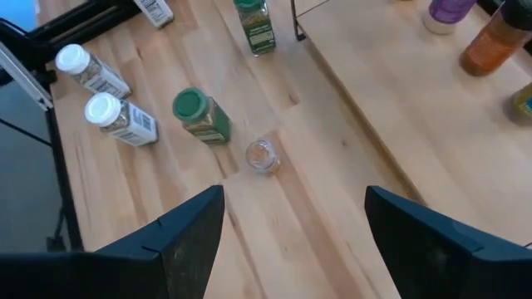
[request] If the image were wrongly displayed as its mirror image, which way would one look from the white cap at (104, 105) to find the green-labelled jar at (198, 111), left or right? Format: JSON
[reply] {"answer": "left"}
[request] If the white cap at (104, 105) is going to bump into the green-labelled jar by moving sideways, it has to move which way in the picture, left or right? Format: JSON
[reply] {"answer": "right"}
